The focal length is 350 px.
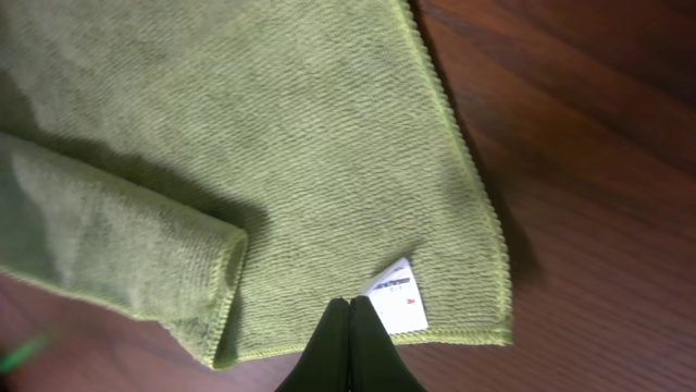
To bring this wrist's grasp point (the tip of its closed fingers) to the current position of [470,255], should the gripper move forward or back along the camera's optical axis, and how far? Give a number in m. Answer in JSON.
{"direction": "forward", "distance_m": 0.037}

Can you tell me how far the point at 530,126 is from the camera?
112 millimetres

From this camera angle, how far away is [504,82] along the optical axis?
0.361 feet

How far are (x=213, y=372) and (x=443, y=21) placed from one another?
0.713ft

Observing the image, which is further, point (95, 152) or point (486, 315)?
point (95, 152)

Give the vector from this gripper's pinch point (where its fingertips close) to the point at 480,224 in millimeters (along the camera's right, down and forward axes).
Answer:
(49, -24, 31)

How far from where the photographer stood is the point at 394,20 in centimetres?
11.4

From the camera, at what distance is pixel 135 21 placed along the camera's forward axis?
0.477 ft

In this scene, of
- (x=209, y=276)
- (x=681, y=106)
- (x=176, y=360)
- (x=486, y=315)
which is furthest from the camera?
(x=176, y=360)

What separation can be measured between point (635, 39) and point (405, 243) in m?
0.09

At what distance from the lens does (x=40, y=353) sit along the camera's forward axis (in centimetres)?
27.1

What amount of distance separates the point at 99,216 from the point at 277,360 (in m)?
0.11

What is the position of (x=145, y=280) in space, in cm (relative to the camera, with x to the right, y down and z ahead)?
(-9.2, 3.9, 16.1)

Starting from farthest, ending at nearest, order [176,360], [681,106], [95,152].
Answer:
[176,360]
[95,152]
[681,106]

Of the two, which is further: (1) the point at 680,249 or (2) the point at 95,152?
(2) the point at 95,152

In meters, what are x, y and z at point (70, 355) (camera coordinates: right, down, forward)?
(-0.203, 0.119, 0.258)

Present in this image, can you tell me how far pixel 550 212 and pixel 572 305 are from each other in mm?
37

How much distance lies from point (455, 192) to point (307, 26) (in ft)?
0.26

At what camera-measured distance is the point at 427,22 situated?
0.365ft

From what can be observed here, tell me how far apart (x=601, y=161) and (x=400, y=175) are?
0.208ft

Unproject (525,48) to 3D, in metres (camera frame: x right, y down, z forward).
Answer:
(0.054, -0.044, 0.105)

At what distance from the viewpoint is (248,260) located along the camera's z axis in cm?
16.8

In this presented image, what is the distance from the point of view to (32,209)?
17.0 cm

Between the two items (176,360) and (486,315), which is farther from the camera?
(176,360)

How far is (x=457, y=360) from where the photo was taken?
15.0cm

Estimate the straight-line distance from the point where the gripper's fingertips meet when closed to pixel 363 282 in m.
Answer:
0.06

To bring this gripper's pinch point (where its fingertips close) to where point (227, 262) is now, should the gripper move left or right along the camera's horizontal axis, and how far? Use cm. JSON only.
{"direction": "left", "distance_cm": 5.1}
